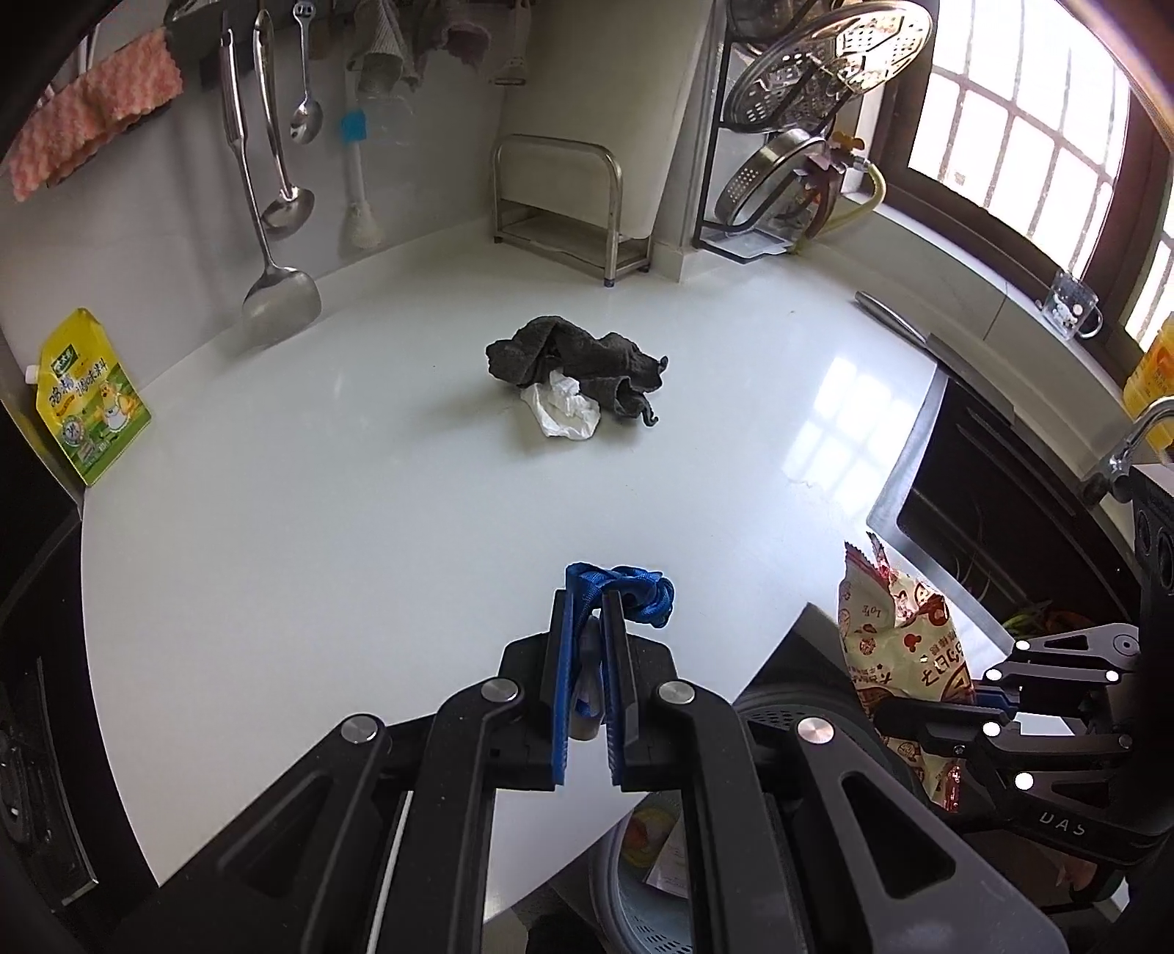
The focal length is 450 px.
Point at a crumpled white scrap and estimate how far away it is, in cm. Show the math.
Pixel: (562, 415)
Endpoints: (538, 425), (583, 396)
Apparent size = √((583 - 538)² + (425 - 396)²) = 54 px
Real size ≈ 3.9 cm
Distance from the camera = focal length · real size / apparent size = 450 · 3.9 / 54 = 32.5 cm
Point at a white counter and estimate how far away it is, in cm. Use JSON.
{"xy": [331, 558], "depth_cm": 26.0}
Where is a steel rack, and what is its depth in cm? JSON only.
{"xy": [614, 223], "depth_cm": 42.3}
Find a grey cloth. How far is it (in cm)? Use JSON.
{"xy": [580, 357], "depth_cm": 33.0}
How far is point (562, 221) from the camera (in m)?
0.56
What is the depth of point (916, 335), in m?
0.48
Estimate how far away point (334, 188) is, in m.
0.37
